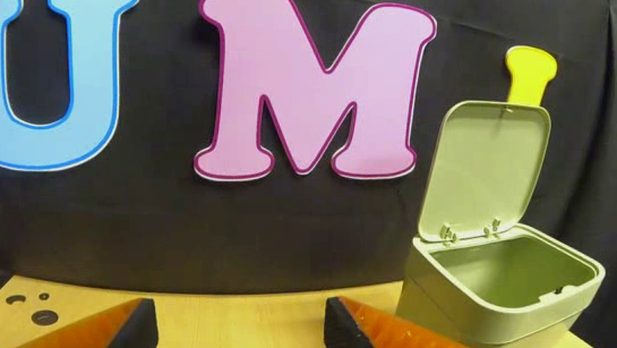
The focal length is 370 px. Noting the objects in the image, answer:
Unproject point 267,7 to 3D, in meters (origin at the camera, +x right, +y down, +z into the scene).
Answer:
(-0.048, -0.259, 0.448)

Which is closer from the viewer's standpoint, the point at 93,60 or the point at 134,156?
the point at 93,60

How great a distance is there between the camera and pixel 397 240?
679mm

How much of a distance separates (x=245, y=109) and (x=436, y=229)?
1.054 ft

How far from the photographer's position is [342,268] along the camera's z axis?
675 mm

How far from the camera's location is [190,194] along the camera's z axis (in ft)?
1.73

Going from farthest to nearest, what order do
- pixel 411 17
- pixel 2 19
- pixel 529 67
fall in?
1. pixel 529 67
2. pixel 411 17
3. pixel 2 19

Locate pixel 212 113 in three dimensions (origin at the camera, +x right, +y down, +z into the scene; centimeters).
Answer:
(-13.3, -9.5, 48.3)

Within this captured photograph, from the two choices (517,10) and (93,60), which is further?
(517,10)

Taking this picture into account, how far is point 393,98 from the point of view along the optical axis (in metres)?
0.55

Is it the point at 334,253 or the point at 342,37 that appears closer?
the point at 342,37

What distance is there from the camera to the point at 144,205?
20.23 inches

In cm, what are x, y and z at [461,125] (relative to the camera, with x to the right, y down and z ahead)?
(18.6, -6.1, 40.6)

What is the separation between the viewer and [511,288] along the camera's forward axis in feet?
1.55

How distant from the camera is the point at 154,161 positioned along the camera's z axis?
48.7 centimetres

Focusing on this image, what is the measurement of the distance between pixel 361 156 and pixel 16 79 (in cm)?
54.2

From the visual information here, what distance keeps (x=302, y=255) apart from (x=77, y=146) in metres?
0.43

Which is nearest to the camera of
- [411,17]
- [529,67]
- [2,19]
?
[2,19]

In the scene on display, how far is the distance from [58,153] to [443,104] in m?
0.62

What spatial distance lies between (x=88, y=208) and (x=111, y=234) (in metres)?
0.07

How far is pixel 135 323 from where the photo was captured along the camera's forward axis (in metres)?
0.12

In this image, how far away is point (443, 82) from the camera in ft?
1.86

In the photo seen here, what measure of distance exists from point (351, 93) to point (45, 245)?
23.64 inches
